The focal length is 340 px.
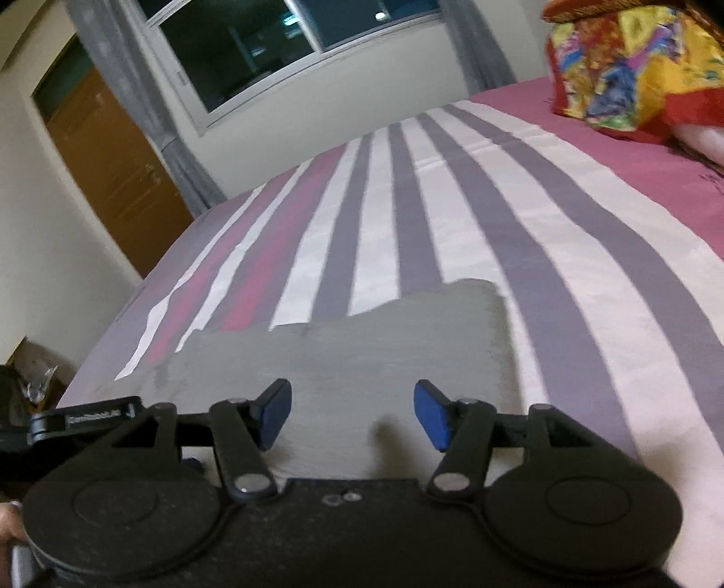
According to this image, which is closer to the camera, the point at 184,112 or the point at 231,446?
the point at 231,446

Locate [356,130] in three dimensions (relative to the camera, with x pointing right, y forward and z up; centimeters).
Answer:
(-0.6, 177.9, 103.2)

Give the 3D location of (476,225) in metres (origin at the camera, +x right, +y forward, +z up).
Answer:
(0.135, 0.358, 0.092)

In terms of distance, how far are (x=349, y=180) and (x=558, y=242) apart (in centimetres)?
49.3

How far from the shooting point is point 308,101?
167.5 cm

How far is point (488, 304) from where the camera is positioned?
0.265 m

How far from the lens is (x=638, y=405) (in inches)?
5.71

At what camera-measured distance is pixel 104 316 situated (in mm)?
2063

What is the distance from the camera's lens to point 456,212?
0.395 metres

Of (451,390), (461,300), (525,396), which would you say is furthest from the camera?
(461,300)

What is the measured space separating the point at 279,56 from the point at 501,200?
1897 millimetres

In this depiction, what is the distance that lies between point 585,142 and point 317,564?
593 millimetres

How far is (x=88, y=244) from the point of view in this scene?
6.480ft

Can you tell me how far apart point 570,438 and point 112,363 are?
759 mm

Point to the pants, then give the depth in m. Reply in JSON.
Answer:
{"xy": [362, 362], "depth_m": 0.279}

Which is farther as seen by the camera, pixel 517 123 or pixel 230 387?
pixel 517 123

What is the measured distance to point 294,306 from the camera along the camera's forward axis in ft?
1.300

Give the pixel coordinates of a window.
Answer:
[280, 49]

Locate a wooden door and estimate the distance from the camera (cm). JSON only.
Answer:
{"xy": [113, 176], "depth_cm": 186.4}

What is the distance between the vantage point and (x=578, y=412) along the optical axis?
0.543 feet
